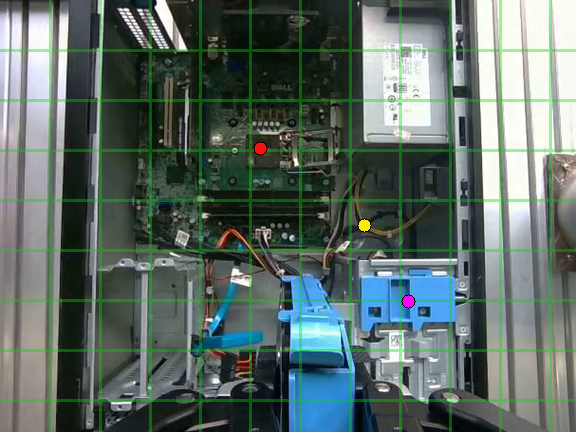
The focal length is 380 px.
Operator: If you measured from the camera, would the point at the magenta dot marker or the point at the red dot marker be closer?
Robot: the point at the magenta dot marker
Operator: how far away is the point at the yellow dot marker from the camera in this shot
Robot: 17 in
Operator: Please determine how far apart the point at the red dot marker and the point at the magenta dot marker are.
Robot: 10 in
